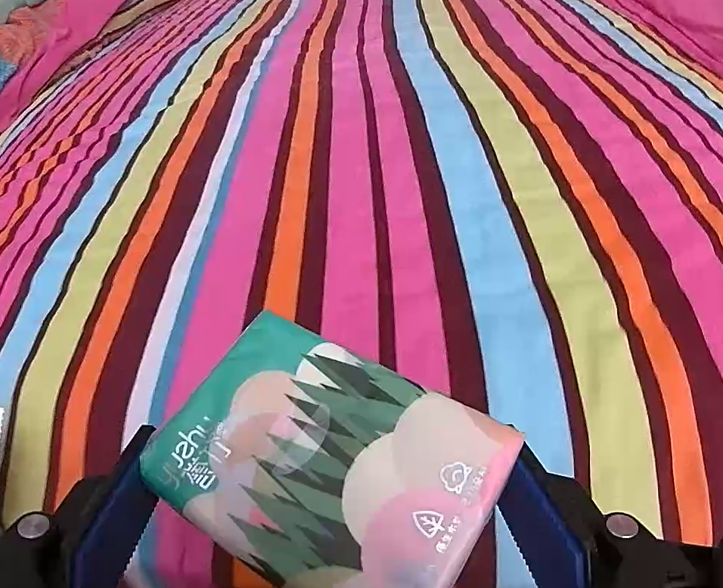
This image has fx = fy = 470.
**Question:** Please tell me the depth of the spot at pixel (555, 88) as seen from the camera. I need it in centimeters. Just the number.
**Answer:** 34.0

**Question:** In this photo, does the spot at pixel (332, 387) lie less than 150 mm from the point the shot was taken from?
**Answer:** Yes

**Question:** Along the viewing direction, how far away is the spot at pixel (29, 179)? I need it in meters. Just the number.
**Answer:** 0.374

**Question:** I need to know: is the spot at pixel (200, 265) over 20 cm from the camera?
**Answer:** Yes

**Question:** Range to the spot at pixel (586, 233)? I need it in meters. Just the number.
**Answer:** 0.225

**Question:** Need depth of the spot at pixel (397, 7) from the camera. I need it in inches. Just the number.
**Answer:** 21.3

